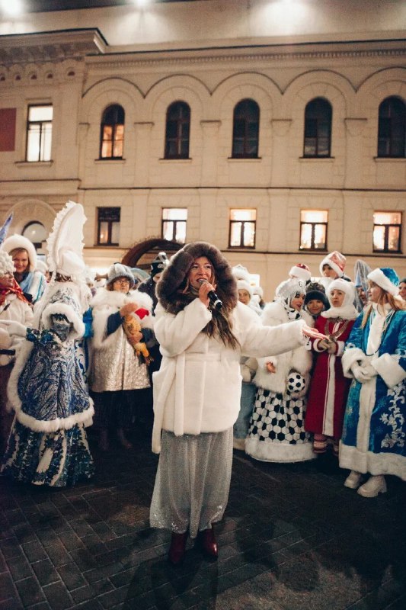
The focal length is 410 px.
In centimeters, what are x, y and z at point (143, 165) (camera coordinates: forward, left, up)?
(1541, 221, 516)

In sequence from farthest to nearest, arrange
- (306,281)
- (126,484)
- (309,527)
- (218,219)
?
1. (218,219)
2. (306,281)
3. (126,484)
4. (309,527)

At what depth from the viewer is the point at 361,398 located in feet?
13.9

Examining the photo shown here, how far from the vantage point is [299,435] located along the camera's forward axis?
4.84 m

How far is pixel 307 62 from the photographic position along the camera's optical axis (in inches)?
570

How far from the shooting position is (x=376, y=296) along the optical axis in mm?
4344

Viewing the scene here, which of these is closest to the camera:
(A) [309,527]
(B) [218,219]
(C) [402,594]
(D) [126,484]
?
(C) [402,594]

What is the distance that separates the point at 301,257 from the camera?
1453 centimetres

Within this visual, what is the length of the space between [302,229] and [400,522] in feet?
39.9

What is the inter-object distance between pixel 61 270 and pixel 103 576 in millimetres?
2589

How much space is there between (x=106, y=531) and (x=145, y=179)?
542 inches

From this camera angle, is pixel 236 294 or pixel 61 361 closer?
pixel 236 294

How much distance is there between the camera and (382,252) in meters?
14.4

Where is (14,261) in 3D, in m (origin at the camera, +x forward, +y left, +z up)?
(5.01, 2.27, 0.53)

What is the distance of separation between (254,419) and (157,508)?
2.13 meters

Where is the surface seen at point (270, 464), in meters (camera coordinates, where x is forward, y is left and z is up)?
(4.82, -0.79, -1.85)

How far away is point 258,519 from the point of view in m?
3.61

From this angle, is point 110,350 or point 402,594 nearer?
point 402,594

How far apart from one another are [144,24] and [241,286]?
15285 millimetres

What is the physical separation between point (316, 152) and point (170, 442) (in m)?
14.1

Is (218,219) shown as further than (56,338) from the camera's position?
Yes

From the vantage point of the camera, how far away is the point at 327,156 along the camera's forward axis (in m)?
14.5

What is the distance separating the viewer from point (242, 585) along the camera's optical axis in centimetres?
276
